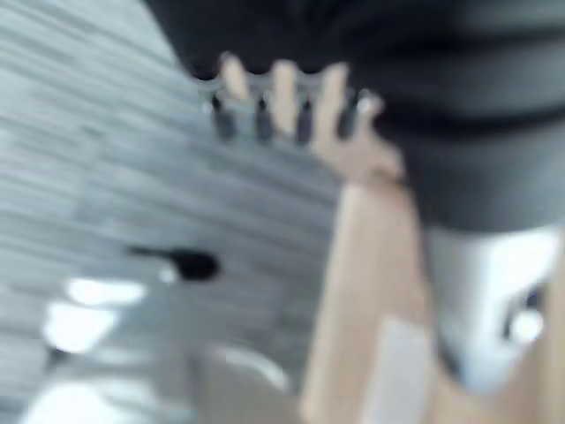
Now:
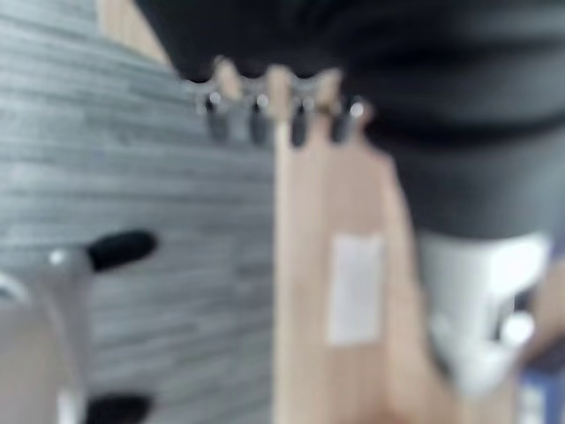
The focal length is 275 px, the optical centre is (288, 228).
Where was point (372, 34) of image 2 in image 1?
on the gripper
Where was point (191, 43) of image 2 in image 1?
on the gripper
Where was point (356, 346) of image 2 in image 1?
out of view
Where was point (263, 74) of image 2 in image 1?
on the gripper
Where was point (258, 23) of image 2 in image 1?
on the gripper
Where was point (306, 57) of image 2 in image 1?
on the gripper
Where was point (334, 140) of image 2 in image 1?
on the gripper
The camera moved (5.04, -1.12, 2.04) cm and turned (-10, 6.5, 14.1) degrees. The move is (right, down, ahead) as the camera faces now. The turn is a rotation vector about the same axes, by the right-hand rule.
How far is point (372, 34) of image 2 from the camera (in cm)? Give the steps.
Same point in image 1: it moves with the camera, so can't triangulate
Depth by eye ≈ 6.8 cm
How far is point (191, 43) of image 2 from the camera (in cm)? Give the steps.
Same point in image 1: it moves with the camera, so can't triangulate
Depth by eye ≈ 8.5 cm
